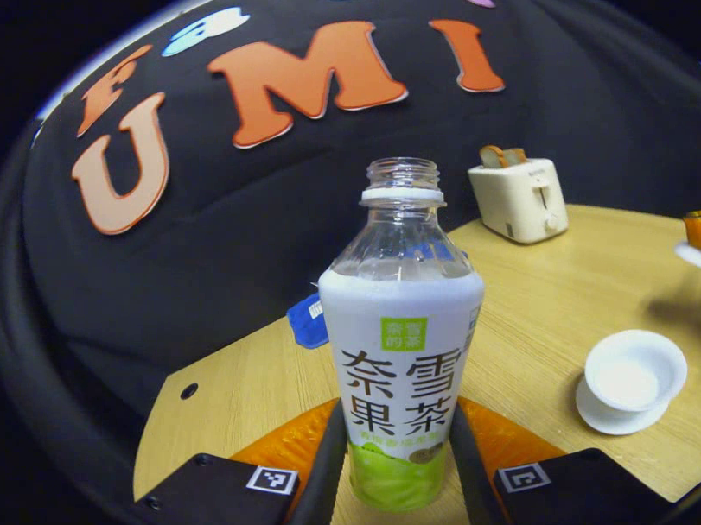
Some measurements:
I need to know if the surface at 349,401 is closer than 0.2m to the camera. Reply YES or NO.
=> YES
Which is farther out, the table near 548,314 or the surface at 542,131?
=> The surface at 542,131
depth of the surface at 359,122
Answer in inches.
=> 13.9in
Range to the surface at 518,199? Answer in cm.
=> 26.5cm
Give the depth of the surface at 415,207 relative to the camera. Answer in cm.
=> 9.1cm
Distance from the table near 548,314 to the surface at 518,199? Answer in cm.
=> 16.1cm
